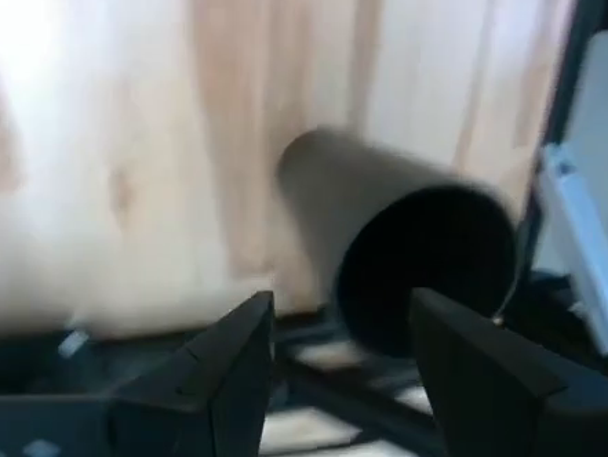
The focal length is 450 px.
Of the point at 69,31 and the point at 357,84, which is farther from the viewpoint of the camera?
the point at 357,84

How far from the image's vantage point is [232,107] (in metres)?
0.243

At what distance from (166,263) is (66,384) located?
0.087 m

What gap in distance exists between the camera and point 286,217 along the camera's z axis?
10.92 inches

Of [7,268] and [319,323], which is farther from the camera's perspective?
[319,323]

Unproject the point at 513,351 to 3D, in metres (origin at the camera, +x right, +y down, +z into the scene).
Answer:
(0.034, 0.020, 0.072)

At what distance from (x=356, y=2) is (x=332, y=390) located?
213 millimetres

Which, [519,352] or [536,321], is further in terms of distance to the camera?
[536,321]

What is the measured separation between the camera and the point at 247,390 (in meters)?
0.075

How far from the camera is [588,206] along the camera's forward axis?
30.7cm

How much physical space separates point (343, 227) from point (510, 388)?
0.331 feet

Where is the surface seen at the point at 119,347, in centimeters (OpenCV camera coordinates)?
(-11.4, 7.3, 27.2)

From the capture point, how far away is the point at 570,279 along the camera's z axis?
31.4 centimetres

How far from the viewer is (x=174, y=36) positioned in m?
0.222

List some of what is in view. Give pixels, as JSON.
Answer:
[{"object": "black cup", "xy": [406, 254]}]

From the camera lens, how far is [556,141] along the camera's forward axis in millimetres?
311

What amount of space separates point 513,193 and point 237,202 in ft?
0.651

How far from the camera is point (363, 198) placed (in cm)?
16.4
